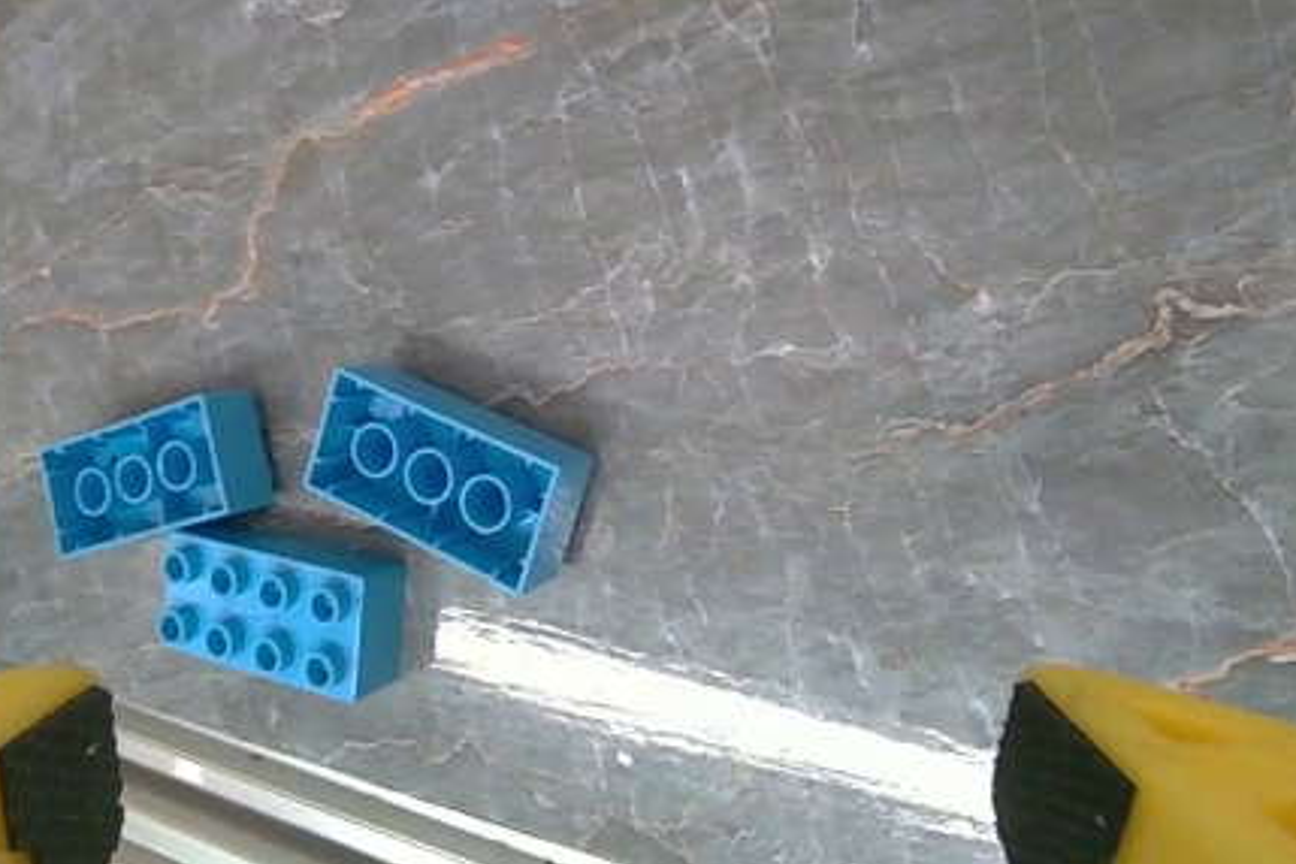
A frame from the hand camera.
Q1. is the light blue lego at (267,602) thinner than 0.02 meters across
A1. No

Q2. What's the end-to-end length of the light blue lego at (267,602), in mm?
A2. 65 millimeters

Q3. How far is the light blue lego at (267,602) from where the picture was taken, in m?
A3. 0.295 meters

